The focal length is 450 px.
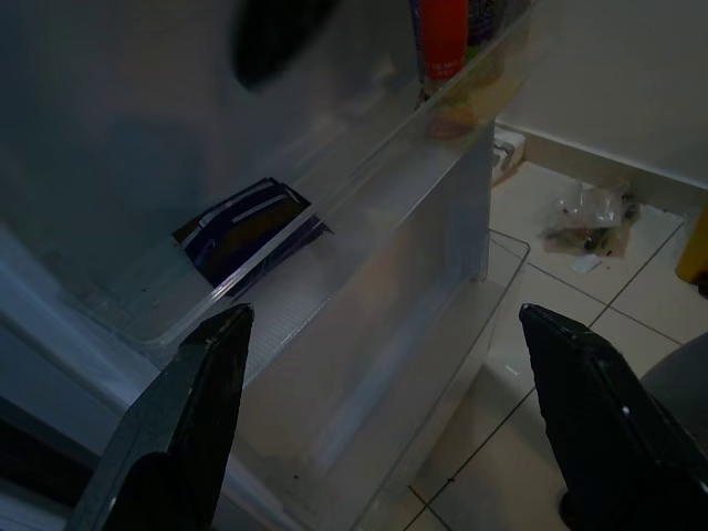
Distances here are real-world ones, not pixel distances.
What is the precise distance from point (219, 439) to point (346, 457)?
0.424m

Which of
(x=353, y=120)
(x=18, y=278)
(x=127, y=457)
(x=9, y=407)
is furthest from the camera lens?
(x=353, y=120)

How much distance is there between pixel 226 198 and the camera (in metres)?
0.253

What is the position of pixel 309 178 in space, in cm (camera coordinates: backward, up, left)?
(-27.4, 5.2, 3.0)

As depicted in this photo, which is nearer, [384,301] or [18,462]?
[18,462]

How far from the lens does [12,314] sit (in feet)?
0.560

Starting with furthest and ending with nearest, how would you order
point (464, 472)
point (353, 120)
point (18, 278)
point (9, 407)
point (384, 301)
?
point (464, 472)
point (384, 301)
point (353, 120)
point (9, 407)
point (18, 278)

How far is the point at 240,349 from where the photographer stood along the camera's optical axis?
9.9 centimetres

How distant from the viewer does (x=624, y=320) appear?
33.32 inches

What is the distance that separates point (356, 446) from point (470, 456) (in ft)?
1.196

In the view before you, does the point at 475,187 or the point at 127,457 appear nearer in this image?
the point at 127,457

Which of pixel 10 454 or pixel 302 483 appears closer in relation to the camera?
pixel 10 454

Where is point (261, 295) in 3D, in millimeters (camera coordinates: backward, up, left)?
(-210, -15, 45)

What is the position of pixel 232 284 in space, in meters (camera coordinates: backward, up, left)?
(-0.149, -0.007, 0.042)

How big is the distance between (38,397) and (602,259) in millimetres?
970

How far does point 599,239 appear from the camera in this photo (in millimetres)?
922

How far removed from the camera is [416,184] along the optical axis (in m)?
0.263

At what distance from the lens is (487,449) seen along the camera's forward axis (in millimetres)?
760

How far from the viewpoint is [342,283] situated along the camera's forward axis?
219 millimetres

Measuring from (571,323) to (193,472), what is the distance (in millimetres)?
77

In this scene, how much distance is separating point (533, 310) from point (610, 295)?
0.894 metres

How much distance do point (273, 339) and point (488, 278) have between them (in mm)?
456

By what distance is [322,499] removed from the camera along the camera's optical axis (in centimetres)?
41.9
